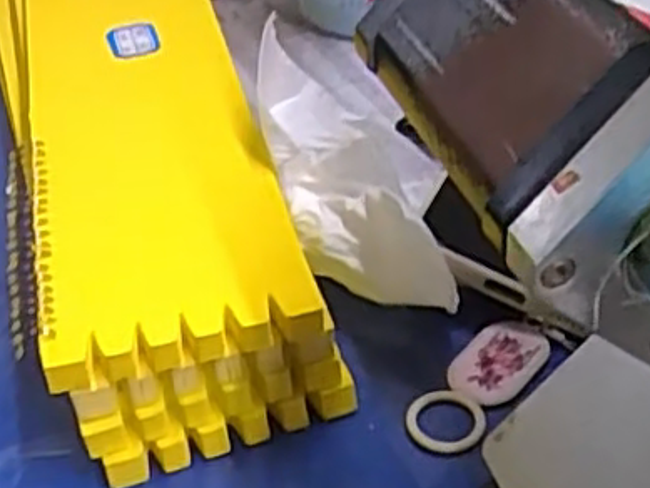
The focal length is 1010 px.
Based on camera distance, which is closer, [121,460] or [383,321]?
[121,460]

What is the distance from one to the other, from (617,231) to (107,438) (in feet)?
0.600

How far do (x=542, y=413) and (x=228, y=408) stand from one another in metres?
0.091

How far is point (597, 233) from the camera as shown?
0.513 feet

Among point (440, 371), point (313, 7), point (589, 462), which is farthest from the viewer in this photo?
point (313, 7)

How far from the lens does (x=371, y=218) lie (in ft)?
1.096

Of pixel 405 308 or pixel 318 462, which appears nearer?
pixel 318 462

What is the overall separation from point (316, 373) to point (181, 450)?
0.047 m

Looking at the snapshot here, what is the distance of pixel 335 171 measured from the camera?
1.160 feet

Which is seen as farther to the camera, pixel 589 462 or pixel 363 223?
pixel 363 223

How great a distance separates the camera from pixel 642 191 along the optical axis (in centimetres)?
15.5

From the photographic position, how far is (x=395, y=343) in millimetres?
352

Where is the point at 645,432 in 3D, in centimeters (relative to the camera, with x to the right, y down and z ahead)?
(8.0, 4.7, 25.7)

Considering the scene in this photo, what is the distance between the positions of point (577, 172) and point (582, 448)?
0.132 metres

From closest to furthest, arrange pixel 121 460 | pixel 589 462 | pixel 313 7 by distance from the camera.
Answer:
pixel 589 462
pixel 121 460
pixel 313 7

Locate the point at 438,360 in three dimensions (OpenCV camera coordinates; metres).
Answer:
(0.037, 0.038, 0.335)

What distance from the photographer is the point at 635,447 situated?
258 millimetres

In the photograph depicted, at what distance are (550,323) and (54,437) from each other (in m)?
0.166

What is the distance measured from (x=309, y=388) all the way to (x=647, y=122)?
178 millimetres

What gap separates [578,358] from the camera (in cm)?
27.9

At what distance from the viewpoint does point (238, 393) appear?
0.302 meters

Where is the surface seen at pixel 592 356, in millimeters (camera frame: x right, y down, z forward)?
(72, 30, 276)

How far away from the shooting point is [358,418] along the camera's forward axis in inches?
12.56
